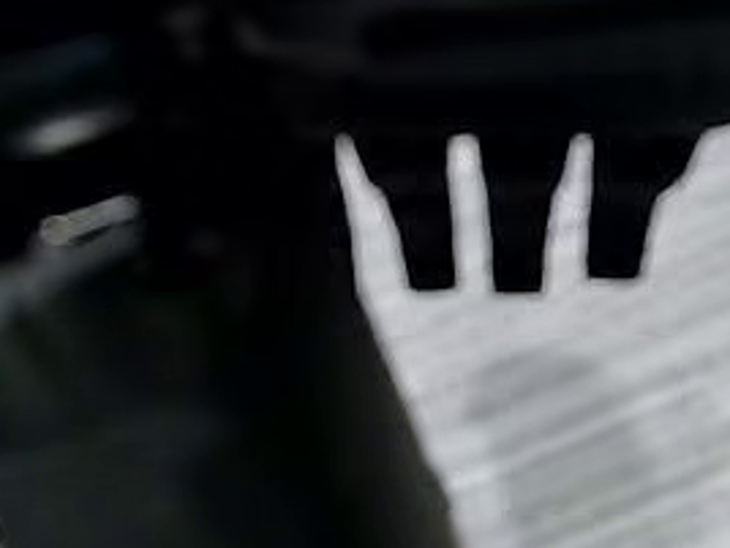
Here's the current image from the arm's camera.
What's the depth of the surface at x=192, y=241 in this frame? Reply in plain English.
The distance from the camera to the surface at x=192, y=241 is 2.5 inches.
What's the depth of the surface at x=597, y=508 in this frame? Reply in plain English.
The distance from the camera to the surface at x=597, y=508 comes out to 22.0 inches.
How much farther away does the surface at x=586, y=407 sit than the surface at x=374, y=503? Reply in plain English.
Compared with the surface at x=374, y=503, the surface at x=586, y=407 is farther from the lens by 19.8 inches.
